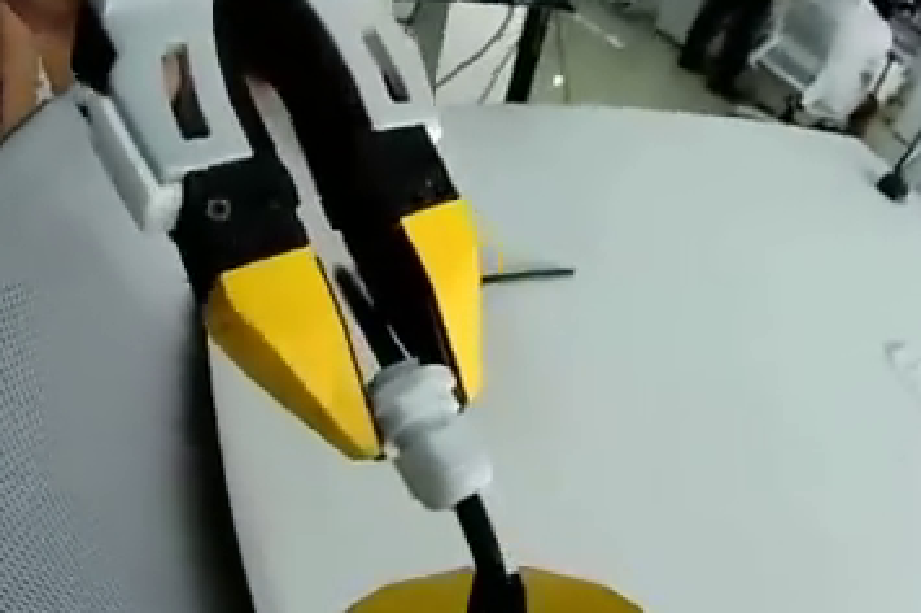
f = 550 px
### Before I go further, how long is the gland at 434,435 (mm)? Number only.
32

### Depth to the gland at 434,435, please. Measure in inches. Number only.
4.4

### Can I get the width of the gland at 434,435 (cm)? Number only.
1.9

